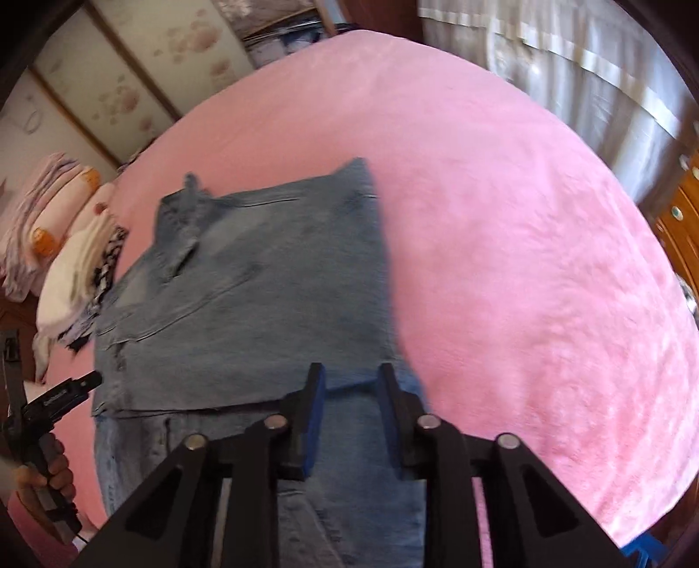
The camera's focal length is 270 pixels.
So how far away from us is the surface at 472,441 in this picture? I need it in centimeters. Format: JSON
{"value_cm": 6.4}
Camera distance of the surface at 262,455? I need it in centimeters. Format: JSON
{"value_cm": 6.1}
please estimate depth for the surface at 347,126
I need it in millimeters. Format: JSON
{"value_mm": 319}
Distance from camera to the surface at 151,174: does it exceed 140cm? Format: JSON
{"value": false}
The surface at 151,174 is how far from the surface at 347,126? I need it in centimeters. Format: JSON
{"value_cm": 80.4}
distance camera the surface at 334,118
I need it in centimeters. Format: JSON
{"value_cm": 34.4}
